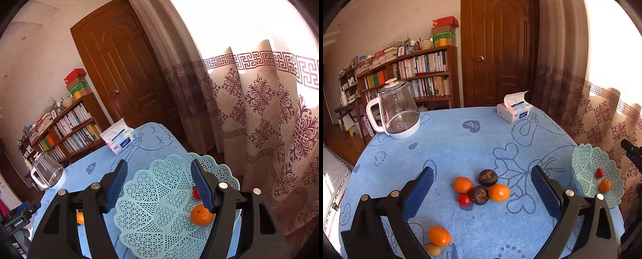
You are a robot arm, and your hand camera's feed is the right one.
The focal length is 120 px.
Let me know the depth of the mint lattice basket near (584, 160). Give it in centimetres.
27.5
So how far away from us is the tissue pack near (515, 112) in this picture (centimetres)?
44.4
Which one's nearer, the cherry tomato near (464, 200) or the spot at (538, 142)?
cherry tomato near (464, 200)
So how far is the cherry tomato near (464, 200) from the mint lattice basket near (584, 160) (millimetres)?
355
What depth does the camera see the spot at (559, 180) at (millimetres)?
253
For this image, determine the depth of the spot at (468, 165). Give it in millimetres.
307
